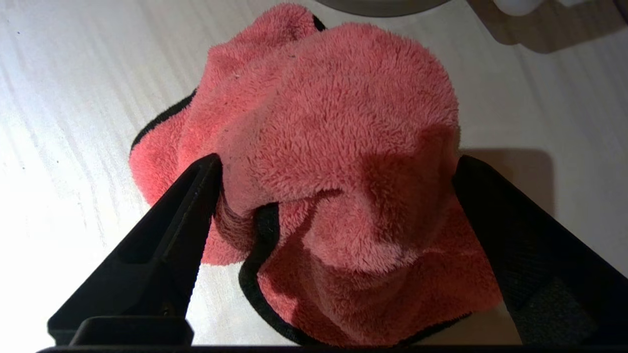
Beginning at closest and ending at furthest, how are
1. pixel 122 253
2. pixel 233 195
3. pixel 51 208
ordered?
pixel 122 253
pixel 233 195
pixel 51 208

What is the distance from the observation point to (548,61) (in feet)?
0.559

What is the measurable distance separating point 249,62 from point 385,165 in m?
0.084

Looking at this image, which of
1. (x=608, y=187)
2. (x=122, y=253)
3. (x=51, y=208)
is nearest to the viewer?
(x=122, y=253)

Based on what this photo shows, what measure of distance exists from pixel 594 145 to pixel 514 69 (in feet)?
0.183

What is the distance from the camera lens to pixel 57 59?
209 mm

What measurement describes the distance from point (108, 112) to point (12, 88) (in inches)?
2.91

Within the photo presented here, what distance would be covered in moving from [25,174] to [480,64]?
11.09 inches

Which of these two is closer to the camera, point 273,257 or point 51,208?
point 273,257

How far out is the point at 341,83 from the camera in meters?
0.096

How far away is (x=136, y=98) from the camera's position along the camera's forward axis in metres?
0.198

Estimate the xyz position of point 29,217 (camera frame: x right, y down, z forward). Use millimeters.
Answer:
(-176, 25, 196)

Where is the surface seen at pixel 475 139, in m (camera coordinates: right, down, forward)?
(0.086, -0.019, 0.171)

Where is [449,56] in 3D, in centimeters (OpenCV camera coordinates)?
(7.5, -6.7, 17.7)

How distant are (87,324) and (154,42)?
19.2cm

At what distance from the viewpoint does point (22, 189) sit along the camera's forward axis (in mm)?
200

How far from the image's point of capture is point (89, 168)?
0.642ft

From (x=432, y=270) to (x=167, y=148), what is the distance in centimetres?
13.4

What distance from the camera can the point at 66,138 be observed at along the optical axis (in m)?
0.200

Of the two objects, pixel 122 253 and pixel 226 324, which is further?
pixel 226 324

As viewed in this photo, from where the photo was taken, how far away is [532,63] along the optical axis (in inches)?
6.75

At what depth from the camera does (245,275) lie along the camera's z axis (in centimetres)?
15.7

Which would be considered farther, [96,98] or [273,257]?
[96,98]
